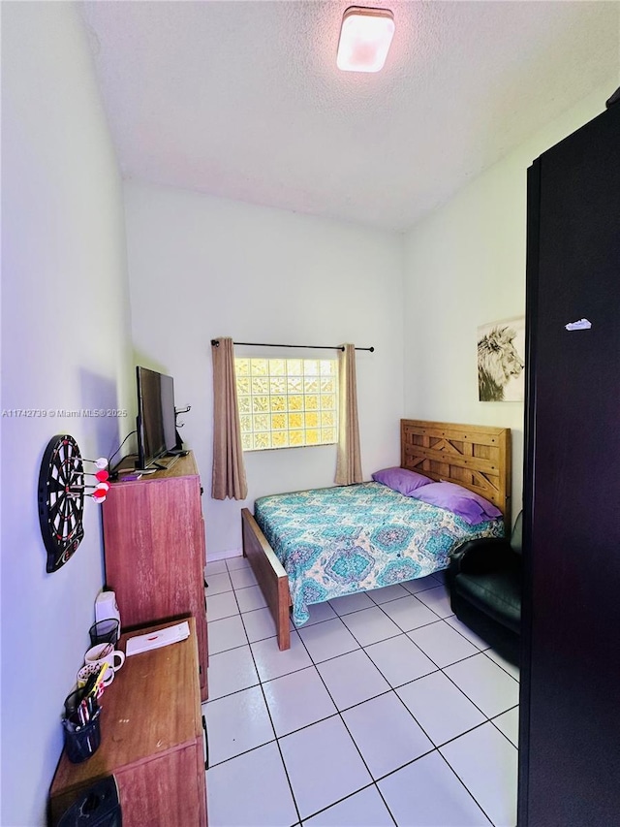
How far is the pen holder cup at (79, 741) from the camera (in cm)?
86.6
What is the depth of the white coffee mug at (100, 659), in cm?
115.2
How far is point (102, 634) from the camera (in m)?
1.272
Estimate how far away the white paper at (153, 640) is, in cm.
135.4
